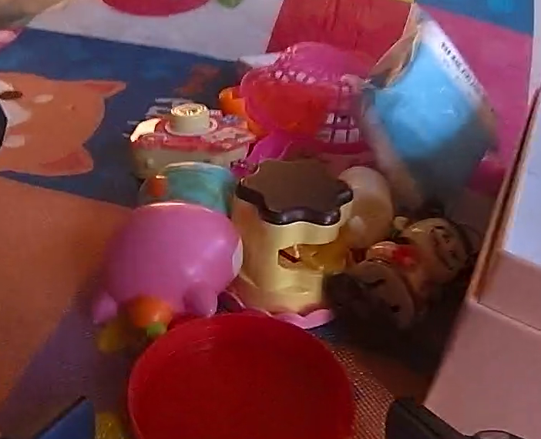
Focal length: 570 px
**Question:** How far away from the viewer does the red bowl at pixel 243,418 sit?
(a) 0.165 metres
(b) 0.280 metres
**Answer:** (a) 0.165 metres

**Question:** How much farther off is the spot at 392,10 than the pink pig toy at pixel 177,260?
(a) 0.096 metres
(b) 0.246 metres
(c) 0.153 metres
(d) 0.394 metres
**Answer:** (b) 0.246 metres

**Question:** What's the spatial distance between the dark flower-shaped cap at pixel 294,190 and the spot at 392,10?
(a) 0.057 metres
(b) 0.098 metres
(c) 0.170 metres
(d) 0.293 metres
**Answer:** (d) 0.293 metres

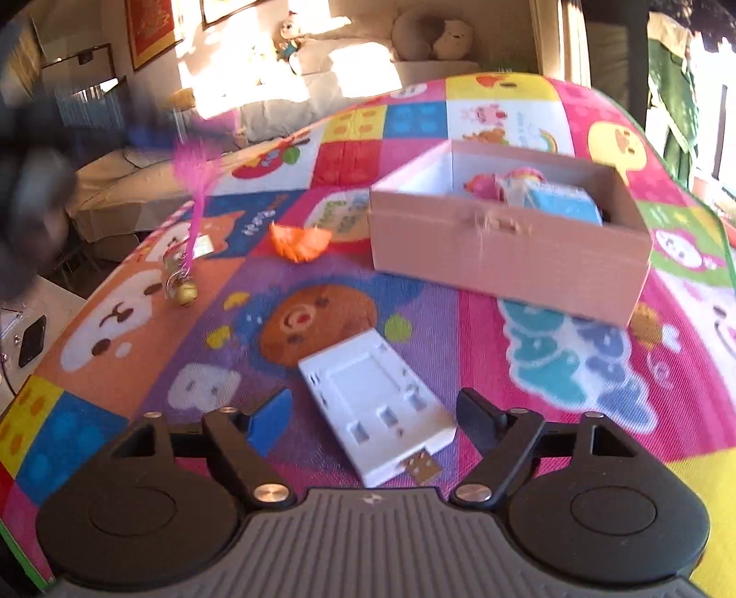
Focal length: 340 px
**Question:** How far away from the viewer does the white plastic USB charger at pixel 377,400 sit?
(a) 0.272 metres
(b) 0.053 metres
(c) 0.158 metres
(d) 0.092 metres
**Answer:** (c) 0.158 metres

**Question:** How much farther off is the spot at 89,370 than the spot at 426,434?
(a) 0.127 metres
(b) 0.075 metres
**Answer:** (b) 0.075 metres

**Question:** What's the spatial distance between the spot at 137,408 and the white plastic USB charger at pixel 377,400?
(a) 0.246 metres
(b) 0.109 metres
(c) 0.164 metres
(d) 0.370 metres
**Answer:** (c) 0.164 metres

